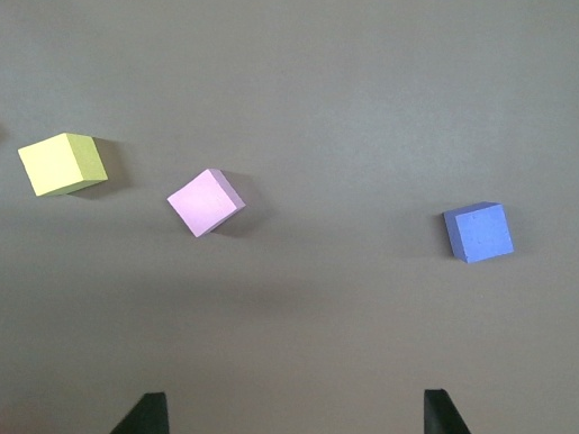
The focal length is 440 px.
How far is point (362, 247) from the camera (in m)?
0.588
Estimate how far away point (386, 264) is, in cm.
59.1
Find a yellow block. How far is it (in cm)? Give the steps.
Location: (62, 163)
Opposite edges: (53, 138), (72, 191)
Size in pixels = √((72 − 53)² + (191 − 138)²) = 56 px
Actual size ≈ 6.6 cm
Distance = focal length × actual size ÷ size in pixels = 440 × 6.6 ÷ 56 = 51.9 cm
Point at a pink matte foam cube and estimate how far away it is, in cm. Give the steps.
Location: (207, 201)
Opposite edges: (191, 182), (221, 221)
Size in pixels = √((221 − 191)² + (221 − 182)²) = 49 px
Actual size ≈ 5.9 cm
Distance = focal length × actual size ÷ size in pixels = 440 × 5.9 ÷ 49 = 53.0 cm
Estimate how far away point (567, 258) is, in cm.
58.5
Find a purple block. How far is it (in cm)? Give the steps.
Location: (477, 227)
Opposite edges: (471, 205), (485, 258)
Size in pixels = √((485 − 471)² + (258 − 205)²) = 55 px
Actual size ≈ 6.7 cm
Distance = focal length × actual size ÷ size in pixels = 440 × 6.7 ÷ 55 = 53.6 cm
